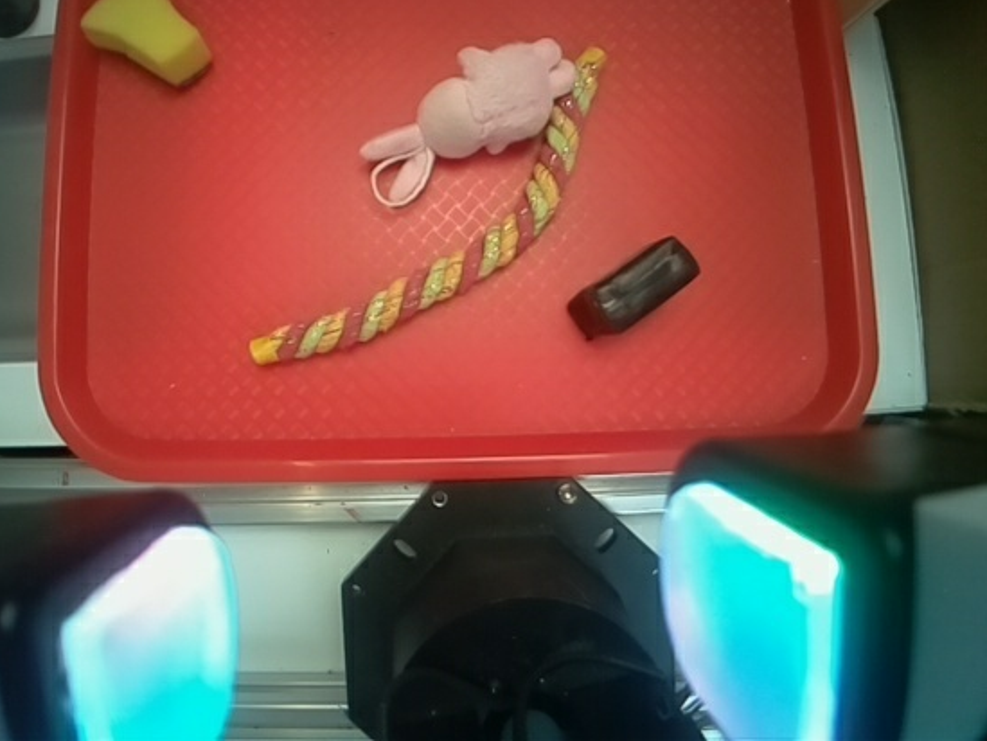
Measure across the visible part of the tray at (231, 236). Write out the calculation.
Physical size ≈ 40.5 cm
Edge pixels: (45, 193), (859, 173)
Size in pixels = √((859 - 45)² + (193 - 173)²) = 814 px
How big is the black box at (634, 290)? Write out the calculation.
Physical size ≈ 6.1 cm
Edge pixels: (579, 327), (691, 252)
Size in pixels = √((691 - 579)² + (327 - 252)²) = 135 px
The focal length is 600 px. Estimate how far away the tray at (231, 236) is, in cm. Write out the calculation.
Depth = focal length × physical size / size in pixels = 600 × 40.5 / 814 = 29.9 cm
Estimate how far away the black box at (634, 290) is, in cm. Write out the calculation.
Depth = focal length × physical size / size in pixels = 600 × 6.1 / 135 = 27.1 cm
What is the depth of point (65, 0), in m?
0.293
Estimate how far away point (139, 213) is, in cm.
29.7
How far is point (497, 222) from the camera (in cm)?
29.8
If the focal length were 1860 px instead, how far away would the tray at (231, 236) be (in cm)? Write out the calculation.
Depth = focal length × physical size / size in pixels = 1860 × 40.5 / 814 = 92.5 cm
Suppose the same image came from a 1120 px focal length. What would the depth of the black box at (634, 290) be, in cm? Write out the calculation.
Depth = focal length × physical size / size in pixels = 1120 × 6.1 / 135 = 50.6 cm
